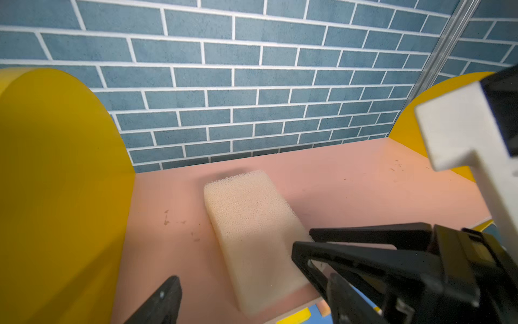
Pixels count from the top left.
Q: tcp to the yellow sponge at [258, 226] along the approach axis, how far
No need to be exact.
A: Around 6 centimetres
